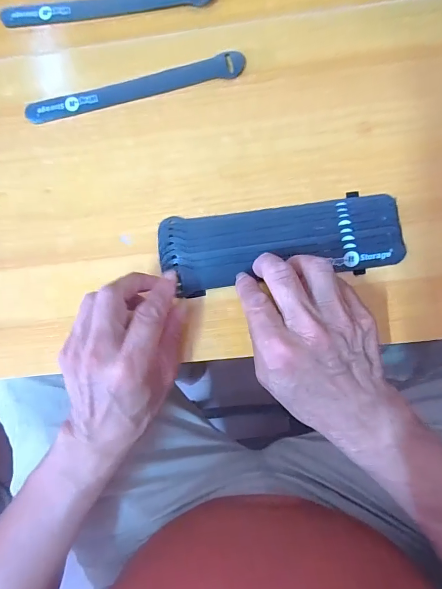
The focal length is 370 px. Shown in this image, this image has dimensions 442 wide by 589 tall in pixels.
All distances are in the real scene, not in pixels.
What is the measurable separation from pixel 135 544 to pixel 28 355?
8.22 inches

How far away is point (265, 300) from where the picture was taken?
10.53 inches

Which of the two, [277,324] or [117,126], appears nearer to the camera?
[277,324]

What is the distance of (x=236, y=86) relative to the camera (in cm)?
34.2

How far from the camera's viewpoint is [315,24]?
1.126ft

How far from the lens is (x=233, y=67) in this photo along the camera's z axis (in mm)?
340

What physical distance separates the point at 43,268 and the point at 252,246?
189 millimetres

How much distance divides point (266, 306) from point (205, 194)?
0.131 meters

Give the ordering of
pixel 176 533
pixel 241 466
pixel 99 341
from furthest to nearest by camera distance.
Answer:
pixel 241 466, pixel 176 533, pixel 99 341

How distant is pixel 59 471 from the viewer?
0.276 meters

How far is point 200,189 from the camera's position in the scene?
33.6 centimetres

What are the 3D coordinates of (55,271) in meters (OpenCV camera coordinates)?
(-0.150, -0.020, 0.331)

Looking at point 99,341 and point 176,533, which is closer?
point 99,341

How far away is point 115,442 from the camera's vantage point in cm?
27.7

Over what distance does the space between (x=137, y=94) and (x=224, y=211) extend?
0.137 m

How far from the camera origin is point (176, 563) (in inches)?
11.11

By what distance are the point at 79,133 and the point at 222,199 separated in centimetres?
14.5

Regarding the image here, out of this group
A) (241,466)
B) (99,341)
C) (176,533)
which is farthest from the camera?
(241,466)

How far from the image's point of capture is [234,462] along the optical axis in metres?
0.404

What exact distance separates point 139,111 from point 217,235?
137 mm

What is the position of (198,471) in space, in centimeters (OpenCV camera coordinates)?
(-2.4, 19.0, 38.9)

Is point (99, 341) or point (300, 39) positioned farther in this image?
point (300, 39)

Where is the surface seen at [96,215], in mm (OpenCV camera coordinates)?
(-113, -71, 335)
